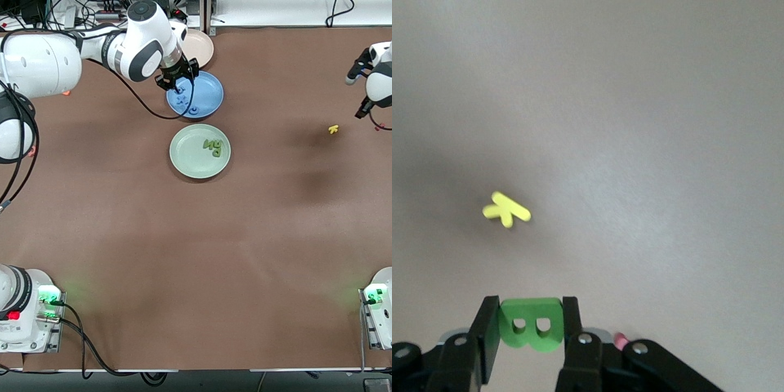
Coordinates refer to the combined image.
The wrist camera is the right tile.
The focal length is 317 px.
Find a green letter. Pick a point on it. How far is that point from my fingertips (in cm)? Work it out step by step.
Where the fingertips would meet: pixel (530, 312), depth ≈ 16.4 cm
Green letter: pixel (528, 323), depth ≈ 14.2 cm
Forward = object depth - fingertip depth = 14.2 - 16.4 = -2.2 cm
Right of the fingertips ≈ 0.1 cm
Down from the fingertips ≈ -0.3 cm
Straight-line distance = √(forward² + right² + down²) = √((-2.2)² + 0.1² + (-0.3)²) = 2.2 cm
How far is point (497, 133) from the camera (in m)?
0.253
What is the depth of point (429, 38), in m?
0.244
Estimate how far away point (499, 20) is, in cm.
24.5
